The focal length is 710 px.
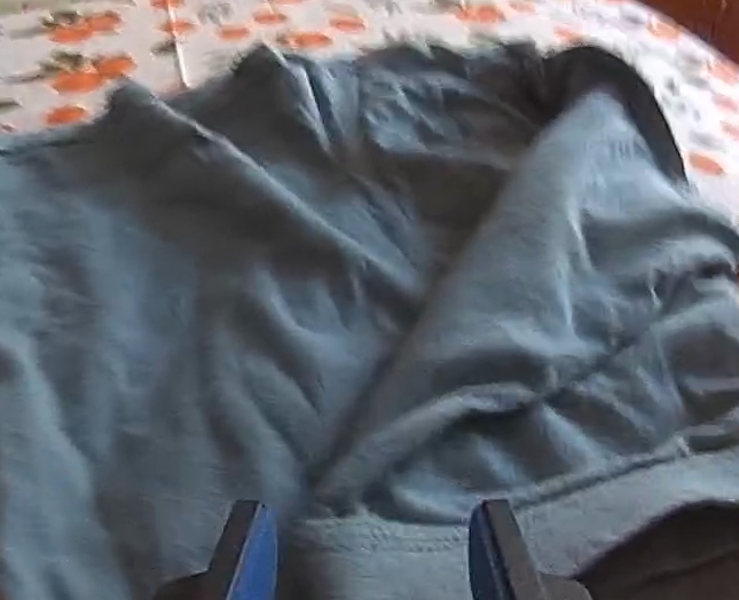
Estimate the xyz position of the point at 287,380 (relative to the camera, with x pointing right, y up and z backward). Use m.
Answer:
(-0.021, -0.020, -0.175)

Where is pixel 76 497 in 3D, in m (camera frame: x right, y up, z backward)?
(-0.066, -0.043, -0.145)

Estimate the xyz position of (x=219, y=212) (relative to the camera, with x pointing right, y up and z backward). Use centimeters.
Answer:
(-4.8, 2.8, -22.2)

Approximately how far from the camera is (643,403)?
0.609ft

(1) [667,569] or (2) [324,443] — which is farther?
(2) [324,443]

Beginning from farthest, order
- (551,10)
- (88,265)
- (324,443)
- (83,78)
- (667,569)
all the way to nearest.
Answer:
(551,10) > (83,78) > (88,265) > (324,443) > (667,569)

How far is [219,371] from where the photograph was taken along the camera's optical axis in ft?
0.58

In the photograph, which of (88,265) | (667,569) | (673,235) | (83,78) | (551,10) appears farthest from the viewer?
(551,10)

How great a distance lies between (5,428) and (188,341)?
0.05m

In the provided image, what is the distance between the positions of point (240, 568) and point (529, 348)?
0.11 meters

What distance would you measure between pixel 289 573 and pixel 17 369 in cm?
8.8

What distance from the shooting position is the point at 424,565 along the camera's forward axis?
13.5 cm

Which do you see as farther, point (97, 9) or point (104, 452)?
point (97, 9)

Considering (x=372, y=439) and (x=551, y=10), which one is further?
(x=551, y=10)

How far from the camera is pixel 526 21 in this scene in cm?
43.3

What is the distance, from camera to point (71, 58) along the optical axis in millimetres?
318

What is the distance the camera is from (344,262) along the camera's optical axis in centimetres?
20.5

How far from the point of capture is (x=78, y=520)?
0.461 feet

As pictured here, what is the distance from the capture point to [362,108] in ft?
0.90

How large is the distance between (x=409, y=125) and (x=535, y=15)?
233 millimetres

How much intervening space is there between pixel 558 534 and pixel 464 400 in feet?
0.15

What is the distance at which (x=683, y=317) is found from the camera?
0.689 feet

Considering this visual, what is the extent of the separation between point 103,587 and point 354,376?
0.268 feet
